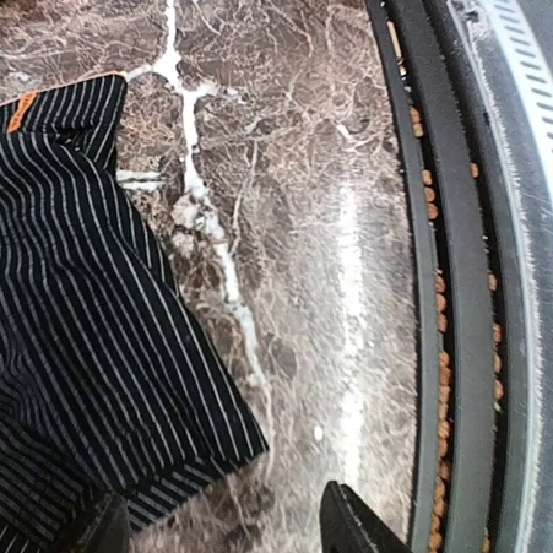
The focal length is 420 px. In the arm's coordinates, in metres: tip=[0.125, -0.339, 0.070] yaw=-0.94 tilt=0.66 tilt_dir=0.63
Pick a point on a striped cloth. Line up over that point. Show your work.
Striped cloth: at (27, 370)
Going straight down, the gripper lands at: (225, 467)
Offset right in the picture ≈ -0.076 m
Offset up in the picture ≈ 0.036 m
Picture right, in the arm's axes = (cos(yaw), sin(yaw)) = (cos(-0.94), sin(-0.94)) = (0.590, -0.808)
Picture up, in the arm's axes = (-sin(yaw), cos(yaw)) = (0.808, 0.590)
Move = offset right × picture right + offset up × picture up = -0.076 × (0.590, -0.808) + 0.036 × (0.808, 0.590) = (-0.016, 0.083) m
Target = tip + move = (0.125, -0.339) + (-0.016, 0.083) = (0.109, -0.256) m
Distance to move = √((-0.016)² + 0.083²) = 0.085 m
Lined up already (within 0.02 m)? 0.085 ≥ 0.02, so no
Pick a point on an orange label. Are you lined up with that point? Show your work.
Orange label: at (27, 99)
Going straight down, the gripper lands at: (225, 467)
Offset right in the picture ≈ -0.093 m
Offset up in the picture ≈ 0.164 m
Picture right, in the arm's axes = (cos(yaw), sin(yaw)) = (cos(-0.94), sin(-0.94)) = (0.590, -0.808)
Picture up, in the arm's axes = (-sin(yaw), cos(yaw)) = (0.808, 0.590)
Move = offset right × picture right + offset up × picture up = -0.093 × (0.590, -0.808) + 0.164 × (0.808, 0.590) = (0.078, 0.172) m
Target = tip + move = (0.125, -0.339) + (0.078, 0.172) = (0.203, -0.167) m
Distance to move = √(0.078² + 0.172²) = 0.189 m
Lined up (within 0.02 m)? 0.189 ≥ 0.02, so no
